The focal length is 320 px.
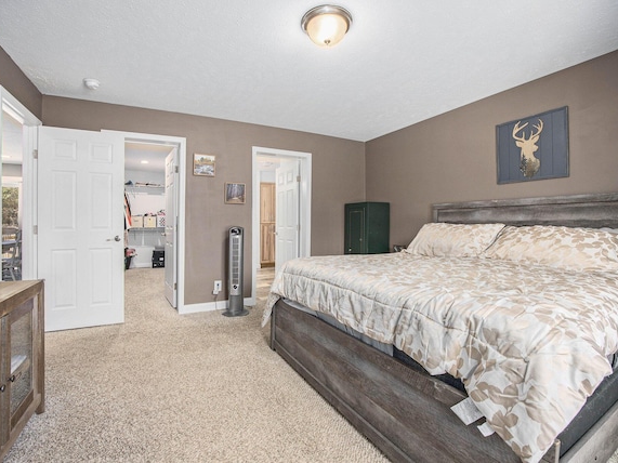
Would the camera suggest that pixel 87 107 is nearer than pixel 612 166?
No

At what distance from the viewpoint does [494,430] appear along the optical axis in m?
0.99

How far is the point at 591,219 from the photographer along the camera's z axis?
260cm

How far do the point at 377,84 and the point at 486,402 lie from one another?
9.14 feet

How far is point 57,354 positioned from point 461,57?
404 centimetres

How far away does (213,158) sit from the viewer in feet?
12.9

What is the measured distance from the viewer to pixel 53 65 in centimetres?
258

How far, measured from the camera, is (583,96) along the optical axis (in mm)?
2680

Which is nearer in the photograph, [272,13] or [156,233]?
[272,13]

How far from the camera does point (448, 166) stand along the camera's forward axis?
12.3 ft

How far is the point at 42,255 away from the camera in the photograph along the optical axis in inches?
118

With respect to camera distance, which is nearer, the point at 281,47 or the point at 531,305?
the point at 531,305

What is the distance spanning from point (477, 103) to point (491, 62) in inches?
34.0

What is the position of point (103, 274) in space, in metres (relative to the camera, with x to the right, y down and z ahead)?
(-2.18, 0.45, 3.27)

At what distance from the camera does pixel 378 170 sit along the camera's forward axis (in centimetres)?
478

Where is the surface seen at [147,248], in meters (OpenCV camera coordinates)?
(-4.00, 0.42, 7.69)

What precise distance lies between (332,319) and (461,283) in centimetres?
76

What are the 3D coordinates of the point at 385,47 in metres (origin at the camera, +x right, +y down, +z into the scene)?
(0.57, -1.37, 2.37)

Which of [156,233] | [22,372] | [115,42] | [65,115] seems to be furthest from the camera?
[156,233]

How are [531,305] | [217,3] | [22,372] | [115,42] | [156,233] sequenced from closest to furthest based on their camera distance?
1. [531,305]
2. [22,372]
3. [217,3]
4. [115,42]
5. [156,233]

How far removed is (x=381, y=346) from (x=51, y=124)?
383 centimetres

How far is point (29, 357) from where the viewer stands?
1575mm

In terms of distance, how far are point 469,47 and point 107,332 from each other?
4.02 meters
